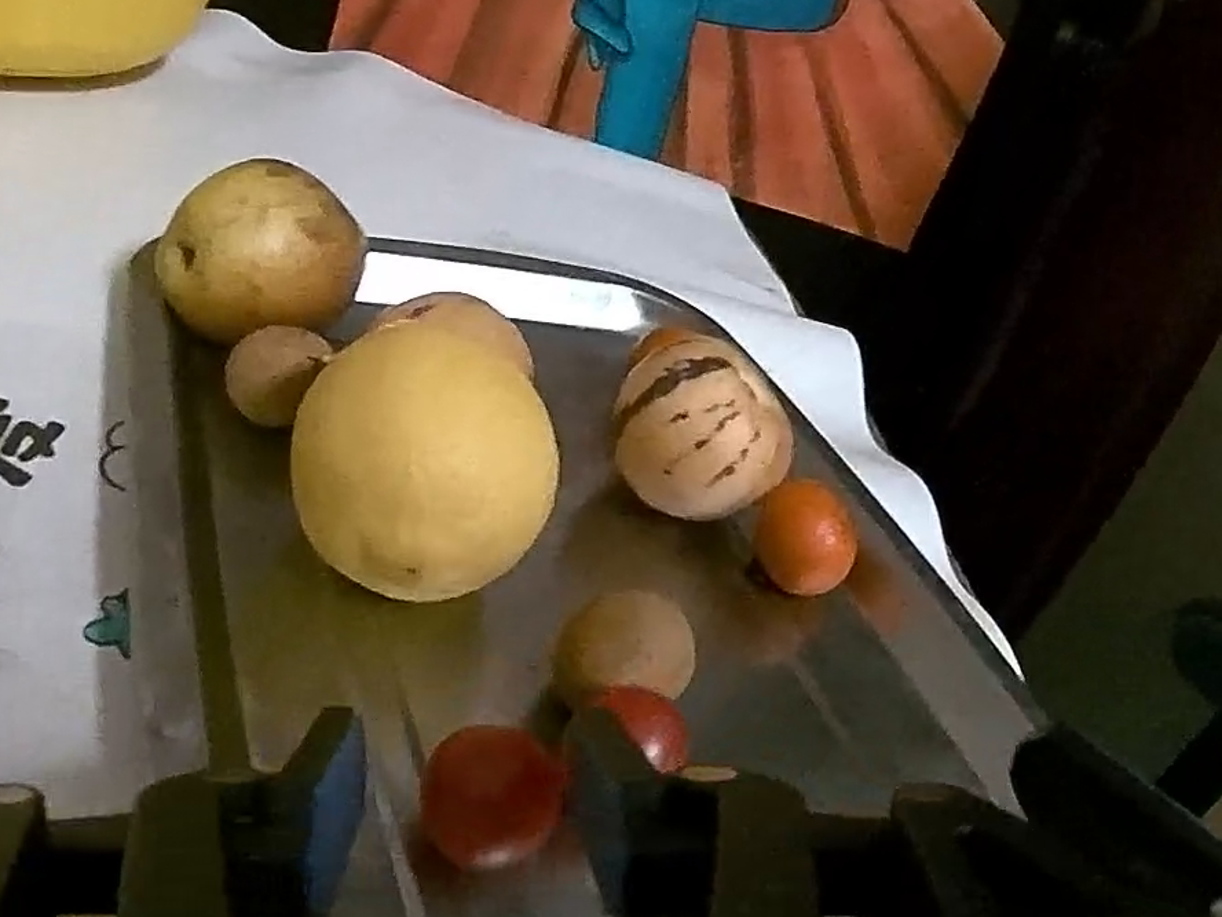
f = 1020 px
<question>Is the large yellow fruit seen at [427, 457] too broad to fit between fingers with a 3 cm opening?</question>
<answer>yes</answer>
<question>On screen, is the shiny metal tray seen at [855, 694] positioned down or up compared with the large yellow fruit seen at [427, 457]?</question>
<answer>down</answer>
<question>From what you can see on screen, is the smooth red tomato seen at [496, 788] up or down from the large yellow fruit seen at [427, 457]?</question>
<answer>down</answer>
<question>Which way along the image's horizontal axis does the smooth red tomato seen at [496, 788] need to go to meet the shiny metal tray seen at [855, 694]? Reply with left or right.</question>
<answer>right</answer>
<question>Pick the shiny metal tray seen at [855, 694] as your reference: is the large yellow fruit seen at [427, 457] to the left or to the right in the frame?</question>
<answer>left</answer>
